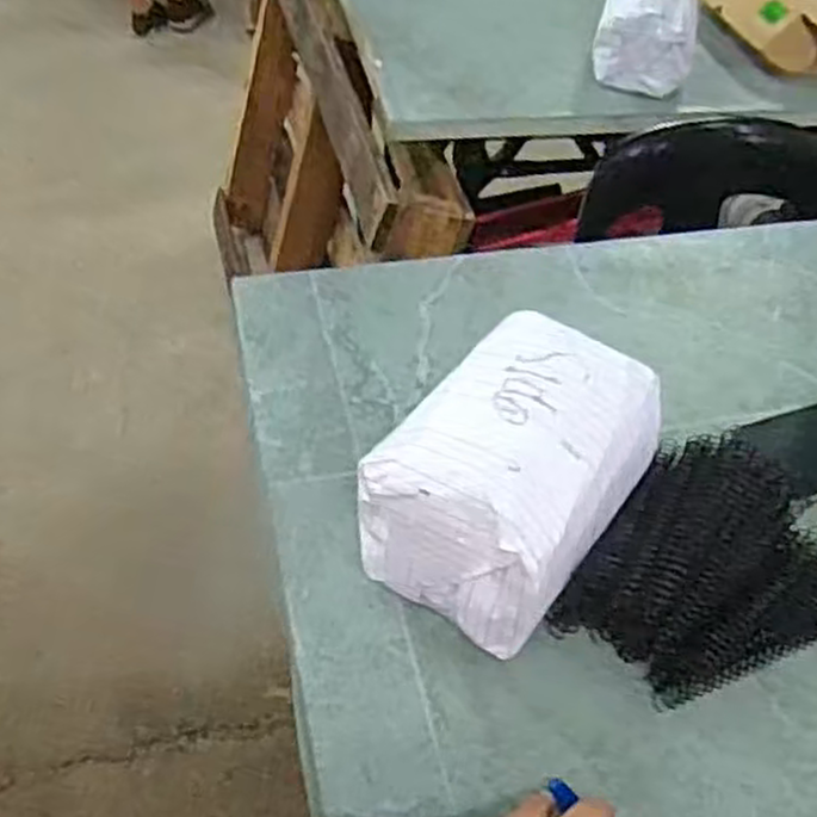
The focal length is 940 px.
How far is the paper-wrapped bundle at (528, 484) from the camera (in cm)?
56.3
